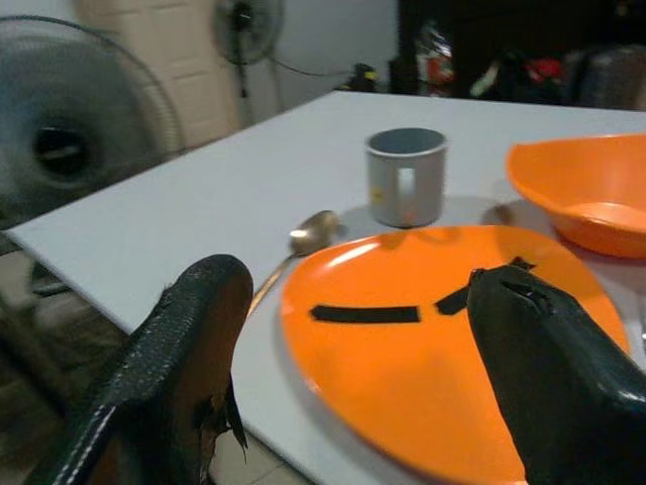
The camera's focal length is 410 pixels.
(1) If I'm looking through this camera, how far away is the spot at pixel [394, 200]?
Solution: 39.1 cm
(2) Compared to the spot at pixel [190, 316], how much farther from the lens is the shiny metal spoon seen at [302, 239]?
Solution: 32.0 cm
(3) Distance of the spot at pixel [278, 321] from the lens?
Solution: 31.8 cm
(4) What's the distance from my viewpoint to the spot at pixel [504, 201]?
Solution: 43.3 cm
